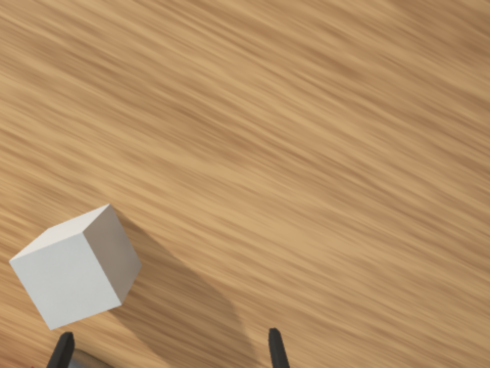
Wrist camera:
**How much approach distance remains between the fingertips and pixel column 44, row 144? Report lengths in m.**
0.078 m.

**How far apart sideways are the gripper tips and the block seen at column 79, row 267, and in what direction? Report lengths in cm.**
Left 3.8 cm.

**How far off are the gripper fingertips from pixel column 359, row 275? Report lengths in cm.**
9.9 cm.

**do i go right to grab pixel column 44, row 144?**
No.

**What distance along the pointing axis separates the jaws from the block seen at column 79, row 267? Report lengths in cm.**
3.6 cm.

